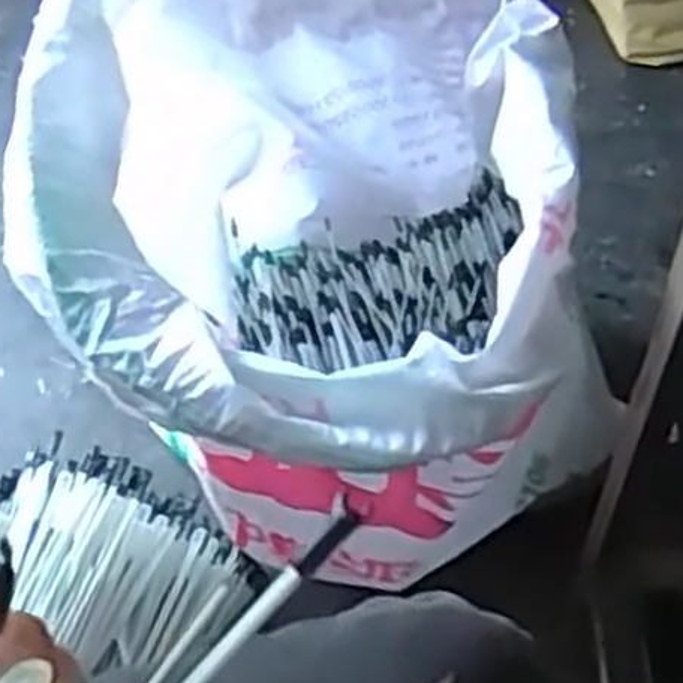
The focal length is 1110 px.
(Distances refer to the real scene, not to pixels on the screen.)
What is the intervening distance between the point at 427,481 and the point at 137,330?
0.28 metres

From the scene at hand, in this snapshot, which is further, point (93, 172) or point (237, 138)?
point (237, 138)

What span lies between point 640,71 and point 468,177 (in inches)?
22.11

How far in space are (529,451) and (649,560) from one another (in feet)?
0.44

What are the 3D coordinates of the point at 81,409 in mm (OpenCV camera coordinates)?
(-287, 73, 1235)

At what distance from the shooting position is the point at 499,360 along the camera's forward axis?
62.5 cm

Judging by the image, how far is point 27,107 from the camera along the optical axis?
0.60 m

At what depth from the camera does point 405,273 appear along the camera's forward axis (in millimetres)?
1167

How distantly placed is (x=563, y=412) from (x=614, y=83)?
0.67 meters

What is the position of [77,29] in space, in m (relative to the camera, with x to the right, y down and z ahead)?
(-0.151, -0.178, 0.612)

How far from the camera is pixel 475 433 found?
0.62 m

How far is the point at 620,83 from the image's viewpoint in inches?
60.30

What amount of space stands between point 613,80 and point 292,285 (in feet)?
2.06

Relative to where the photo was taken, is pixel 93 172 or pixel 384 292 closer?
pixel 93 172

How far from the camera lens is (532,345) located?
0.64 m

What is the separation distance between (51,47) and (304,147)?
1.835ft

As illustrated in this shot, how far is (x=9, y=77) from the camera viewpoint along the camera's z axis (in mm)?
1600

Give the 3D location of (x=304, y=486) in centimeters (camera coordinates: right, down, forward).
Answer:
(-2.9, 11.0, 88.4)

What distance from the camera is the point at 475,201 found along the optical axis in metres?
1.15

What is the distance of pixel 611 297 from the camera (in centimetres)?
134.2
